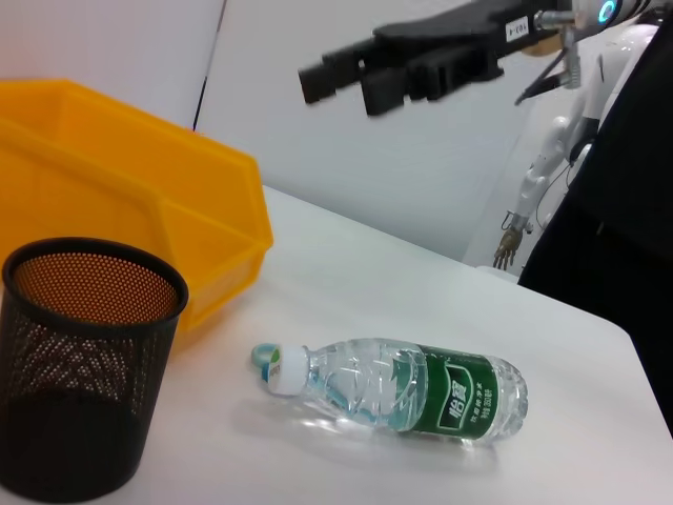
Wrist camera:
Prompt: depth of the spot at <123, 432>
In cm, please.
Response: 31.3 cm.

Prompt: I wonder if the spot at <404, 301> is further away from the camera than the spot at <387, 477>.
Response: Yes.

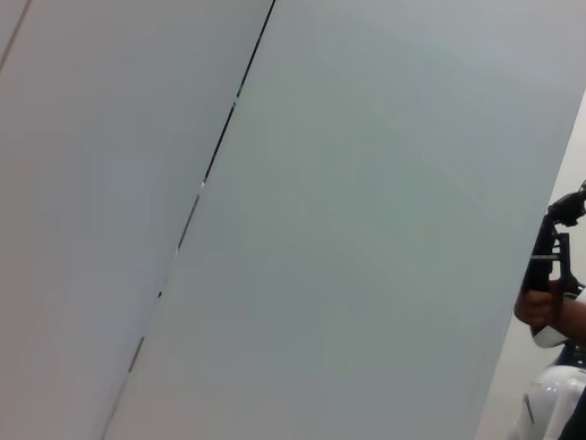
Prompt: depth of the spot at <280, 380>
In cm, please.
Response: 81.2 cm.

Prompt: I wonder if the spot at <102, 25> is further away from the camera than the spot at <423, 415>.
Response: No.

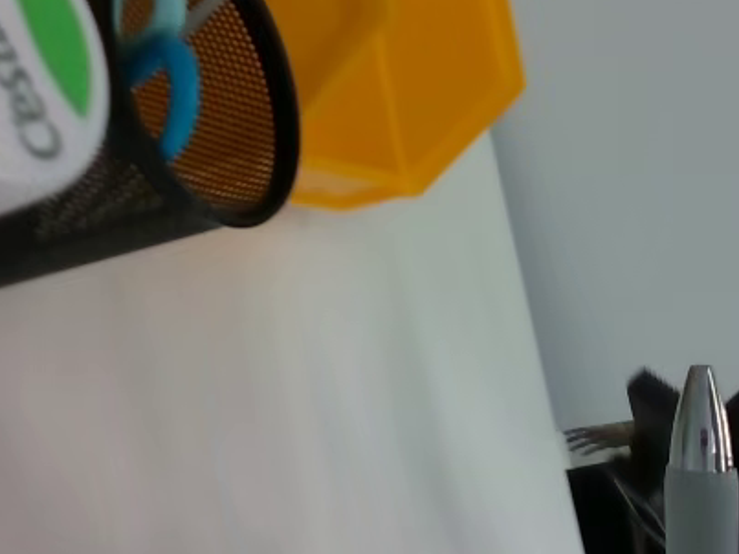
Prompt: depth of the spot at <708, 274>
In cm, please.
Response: 79.9 cm.

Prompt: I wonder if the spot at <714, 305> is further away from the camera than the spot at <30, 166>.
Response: Yes.

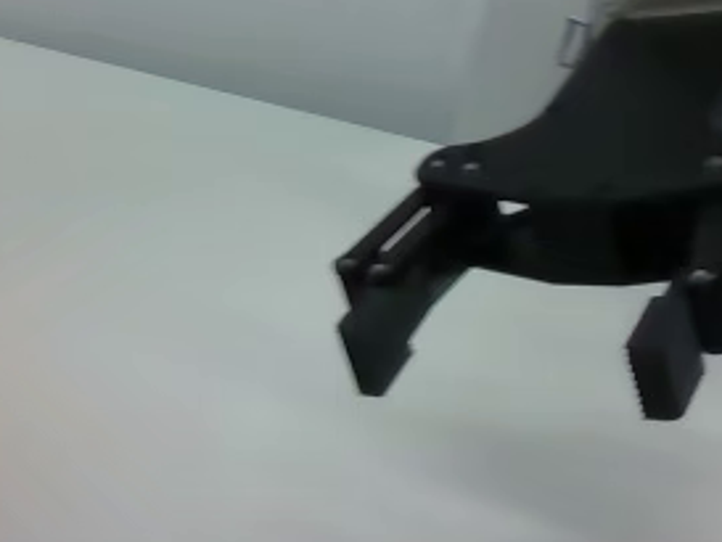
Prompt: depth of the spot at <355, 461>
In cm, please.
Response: 51.7 cm.

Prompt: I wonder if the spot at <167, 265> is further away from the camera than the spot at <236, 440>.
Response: Yes.

